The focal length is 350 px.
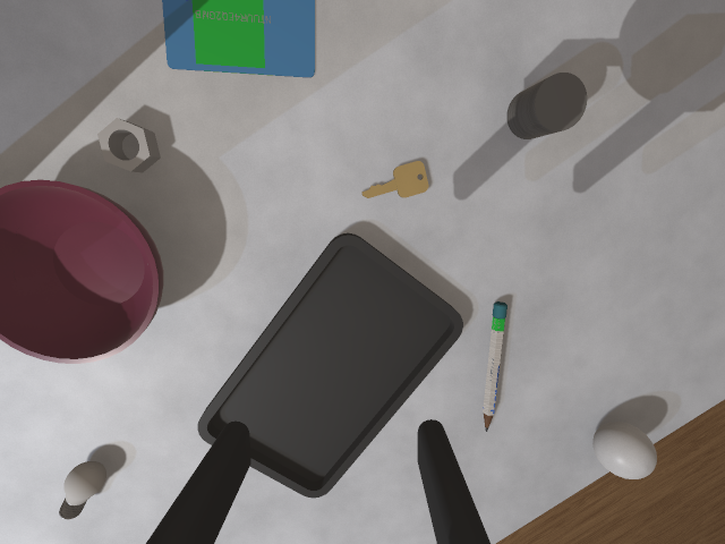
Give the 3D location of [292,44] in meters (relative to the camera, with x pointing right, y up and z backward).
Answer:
(-0.042, 0.135, -0.210)

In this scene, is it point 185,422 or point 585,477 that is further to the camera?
point 585,477

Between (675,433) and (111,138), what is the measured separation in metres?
1.67

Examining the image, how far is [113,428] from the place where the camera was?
256mm

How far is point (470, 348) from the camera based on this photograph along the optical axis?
0.870 feet

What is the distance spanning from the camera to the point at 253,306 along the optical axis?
24.5 centimetres

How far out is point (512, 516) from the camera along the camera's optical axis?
0.997 feet

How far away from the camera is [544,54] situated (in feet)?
0.73

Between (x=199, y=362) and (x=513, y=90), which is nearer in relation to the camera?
(x=513, y=90)

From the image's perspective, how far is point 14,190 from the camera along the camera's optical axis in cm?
18.3

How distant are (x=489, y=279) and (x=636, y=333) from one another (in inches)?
5.09

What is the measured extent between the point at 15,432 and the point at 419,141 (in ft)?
1.14

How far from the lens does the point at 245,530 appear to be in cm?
28.5

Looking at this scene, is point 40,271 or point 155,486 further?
point 155,486

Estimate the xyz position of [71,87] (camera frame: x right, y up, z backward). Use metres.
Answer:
(-0.170, 0.108, -0.207)

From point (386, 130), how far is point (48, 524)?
38.4cm

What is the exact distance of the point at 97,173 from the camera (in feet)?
0.71

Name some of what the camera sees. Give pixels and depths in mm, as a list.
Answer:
- card [241,36]: 207 mm
- nut [116,141]: 209 mm
- bowl [74,273]: 226 mm
- bulb [82,487]: 240 mm
- cylinder [547,107]: 199 mm
- key [402,181]: 230 mm
